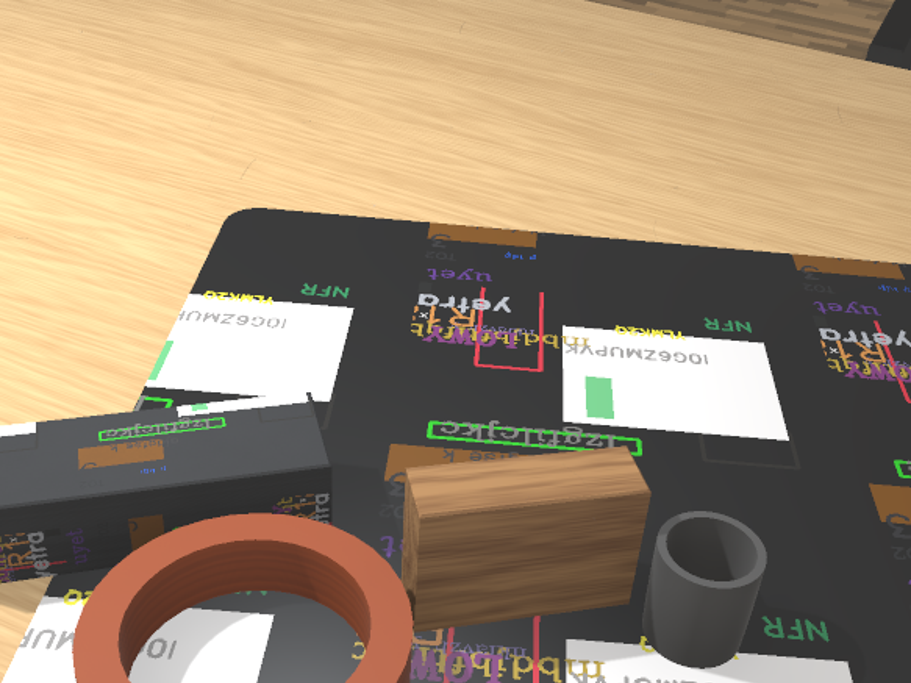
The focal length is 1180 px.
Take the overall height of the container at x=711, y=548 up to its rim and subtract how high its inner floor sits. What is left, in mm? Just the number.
36
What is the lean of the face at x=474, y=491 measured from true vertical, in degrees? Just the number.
90
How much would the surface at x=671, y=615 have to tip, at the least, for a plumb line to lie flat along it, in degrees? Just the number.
1
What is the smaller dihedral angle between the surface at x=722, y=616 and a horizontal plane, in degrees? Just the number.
89
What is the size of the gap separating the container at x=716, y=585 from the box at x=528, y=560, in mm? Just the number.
5
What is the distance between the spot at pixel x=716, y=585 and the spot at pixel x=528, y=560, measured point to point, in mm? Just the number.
61
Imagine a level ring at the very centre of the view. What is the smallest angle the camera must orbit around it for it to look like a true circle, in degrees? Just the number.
56
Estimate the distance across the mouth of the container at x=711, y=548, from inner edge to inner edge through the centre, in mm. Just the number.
30
